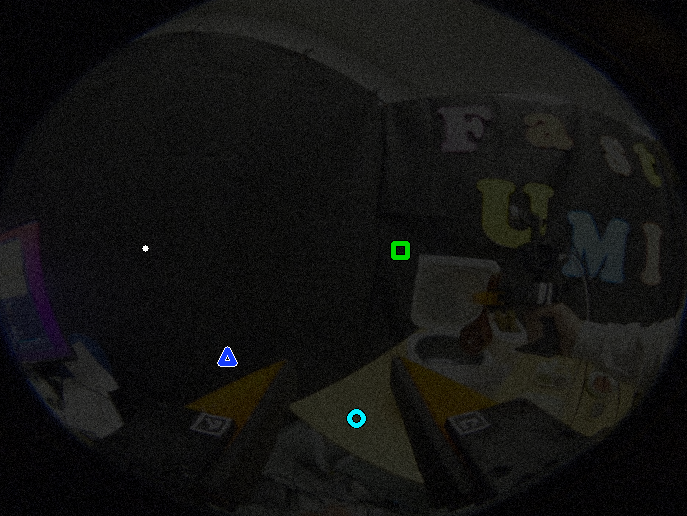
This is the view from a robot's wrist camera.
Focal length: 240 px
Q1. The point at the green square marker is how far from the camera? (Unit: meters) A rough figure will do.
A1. 1.21

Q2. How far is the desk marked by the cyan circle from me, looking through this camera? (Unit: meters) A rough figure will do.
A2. 0.46

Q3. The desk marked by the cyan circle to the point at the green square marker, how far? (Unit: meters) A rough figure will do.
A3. 0.94

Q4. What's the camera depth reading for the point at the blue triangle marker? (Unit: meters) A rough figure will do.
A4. 0.71

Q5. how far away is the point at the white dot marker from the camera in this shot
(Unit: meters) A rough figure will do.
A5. 0.49

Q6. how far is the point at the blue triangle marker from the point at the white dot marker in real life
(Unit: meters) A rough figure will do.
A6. 0.51

